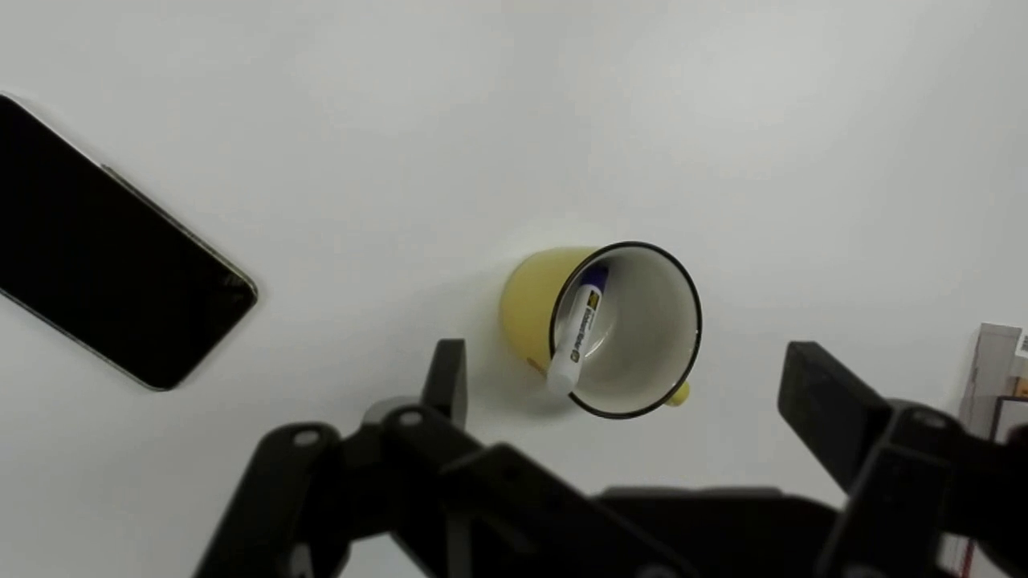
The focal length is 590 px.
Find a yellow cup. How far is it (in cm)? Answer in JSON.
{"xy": [534, 301], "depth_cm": 32.2}
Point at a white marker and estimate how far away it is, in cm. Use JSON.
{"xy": [578, 333], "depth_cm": 29.8}
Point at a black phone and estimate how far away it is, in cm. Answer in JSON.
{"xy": [104, 249], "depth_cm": 28.4}
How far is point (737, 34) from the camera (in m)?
0.424
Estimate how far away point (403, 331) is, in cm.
35.3
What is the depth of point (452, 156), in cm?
35.3
